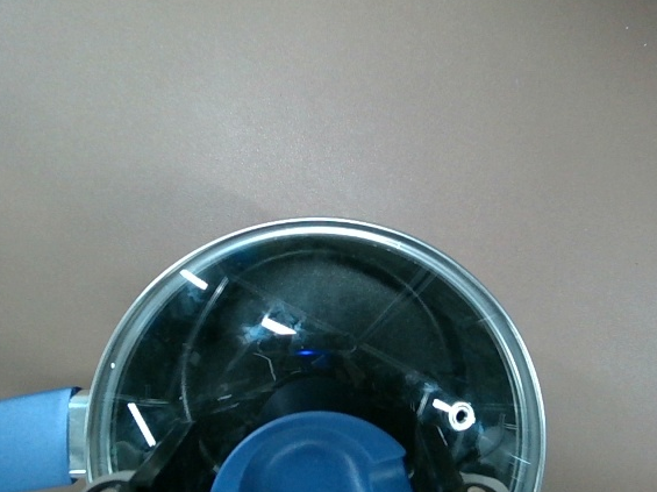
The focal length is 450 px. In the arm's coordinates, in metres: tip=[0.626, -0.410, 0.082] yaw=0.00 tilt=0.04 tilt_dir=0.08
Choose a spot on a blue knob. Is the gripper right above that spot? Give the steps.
Blue knob: at (314, 479)
Going straight down, the gripper lands at: (306, 439)
Gap right in the picture ≈ 0.004 m
Gap up in the picture ≈ 0.004 m
Picture right, in the arm's axes = (cos(yaw), sin(yaw)) = (cos(0.00), sin(0.00)) = (1.000, 0.000)
Picture up, in the arm's axes = (-sin(yaw), cos(yaw)) = (0.000, 1.000)
Move = gap right × picture right + gap up × picture up = 0.004 × (1.000, 0.000) + 0.004 × (0.000, 1.000) = (0.004, 0.004) m
Target = tip + move = (0.626, -0.410) + (0.004, 0.004) = (0.630, -0.406) m
Length of the move = √(0.004² + 0.004²) = 0.006 m
Lined up (within 0.02 m)? 0.006 < 0.02, so yes
